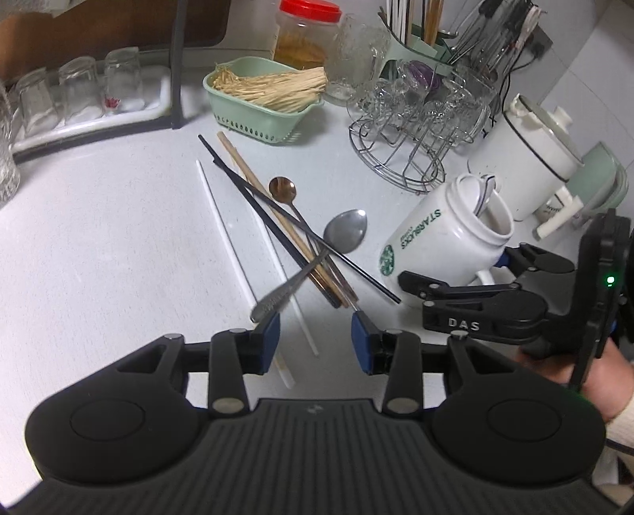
Find the depth of the spot at pixel [526, 352]. (in centimeters)

18.6

the spot at pixel [273, 52] or the spot at pixel [243, 166] nearer to camera

spot at pixel [243, 166]

i need the depth for the spot at pixel [301, 93]
(in centimeters)

31.7

How far from the spot at pixel [526, 352] is the spot at pixel [243, 166]? (in centimeters)

33.5

Check which of the spot at pixel [478, 235] and the spot at pixel [208, 114] is farther from the camera.

spot at pixel [208, 114]

How far into the scene is the spot at pixel [161, 62], counting from the camera? (in centimeters)

35.5

How far off is the spot at pixel [273, 52] from the spot at pixel [161, 62]? (in centimeters)

18.2

